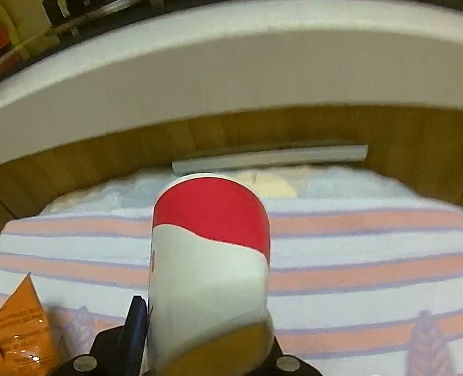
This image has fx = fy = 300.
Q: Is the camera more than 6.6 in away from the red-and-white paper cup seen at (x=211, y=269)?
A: no
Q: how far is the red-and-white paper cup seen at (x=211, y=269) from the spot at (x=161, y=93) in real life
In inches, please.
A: Approximately 5.0 in.
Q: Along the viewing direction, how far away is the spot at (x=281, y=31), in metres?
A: 0.146 m, roughly.
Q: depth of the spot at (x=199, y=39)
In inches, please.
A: The camera is 6.0 in from the spot at (x=199, y=39).
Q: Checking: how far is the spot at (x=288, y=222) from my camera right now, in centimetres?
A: It's about 18.4 cm away.
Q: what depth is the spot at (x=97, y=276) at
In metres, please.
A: About 0.177 m from the camera.
